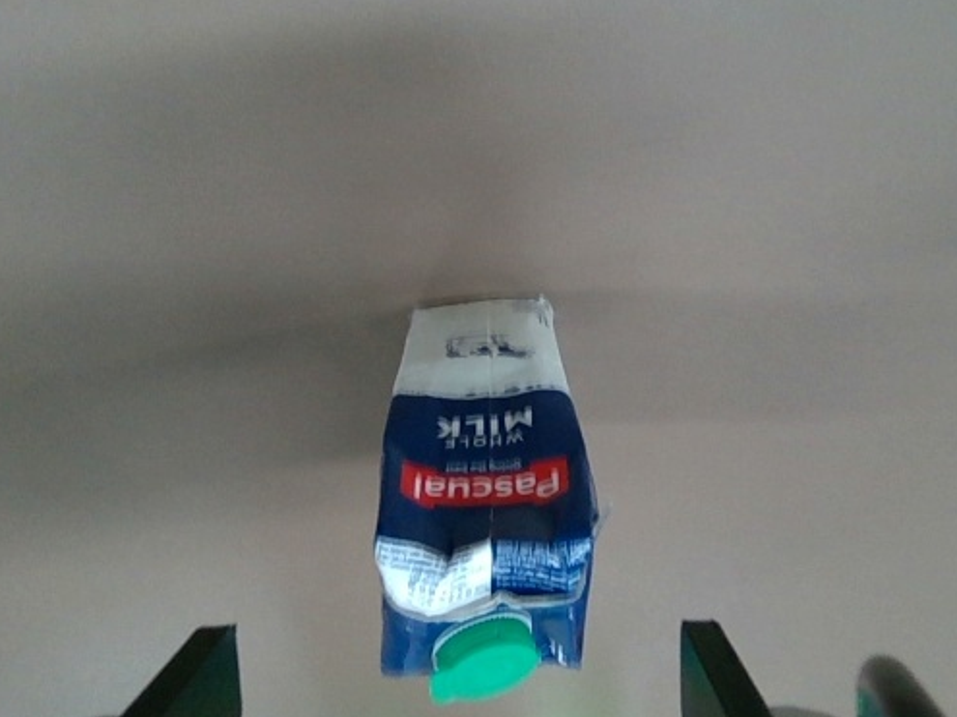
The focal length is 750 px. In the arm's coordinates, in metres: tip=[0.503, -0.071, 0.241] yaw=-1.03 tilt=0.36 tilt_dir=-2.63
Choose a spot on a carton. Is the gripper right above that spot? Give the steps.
Carton: pixel (488, 497)
Where the gripper would land: (488, 258)
Error right in the picture ~ 0.004 m
Error up in the picture ~ -0.019 m
Picture right, in the arm's axes = (cos(yaw), sin(yaw)) = (cos(-1.03), sin(-1.03)) = (0.515, -0.857)
Picture up, in the arm's axes = (-sin(yaw), cos(yaw)) = (0.857, 0.515)
Move = error right * picture right + error up * picture up = 0.004 * (0.515, -0.857) + (-0.019) * (0.857, 0.515) = (-0.014, -0.013) m
Goal = tip + move = (0.503, -0.071) + (-0.014, -0.013) = (0.489, -0.084) m
Distance to move = sqrt((-0.014)**2 + (-0.013)**2) = 0.019 m
Lined up (within 0.02 m)? 0.019 < 0.02, so yes
